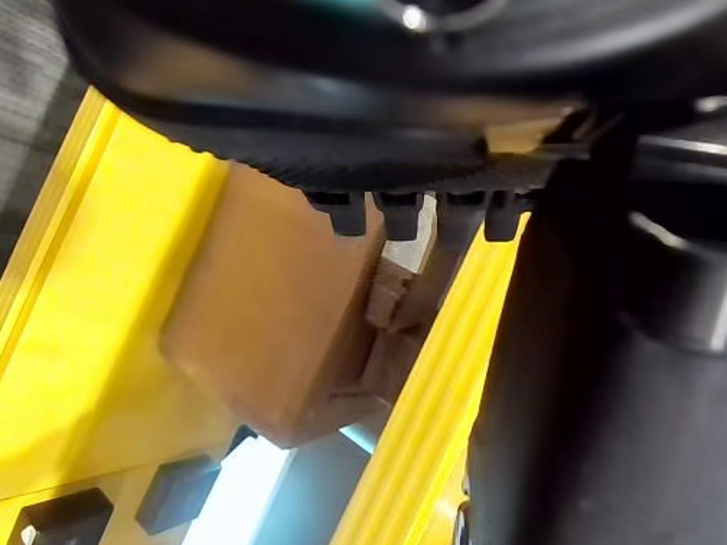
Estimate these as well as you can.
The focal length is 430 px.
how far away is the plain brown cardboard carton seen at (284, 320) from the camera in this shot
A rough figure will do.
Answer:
24 in
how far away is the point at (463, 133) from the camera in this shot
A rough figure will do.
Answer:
2 in
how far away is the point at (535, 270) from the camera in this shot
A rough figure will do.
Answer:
2 in
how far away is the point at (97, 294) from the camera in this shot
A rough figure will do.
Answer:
25 in
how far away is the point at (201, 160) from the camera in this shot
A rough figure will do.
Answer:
26 in
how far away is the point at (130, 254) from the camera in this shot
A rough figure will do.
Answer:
25 in
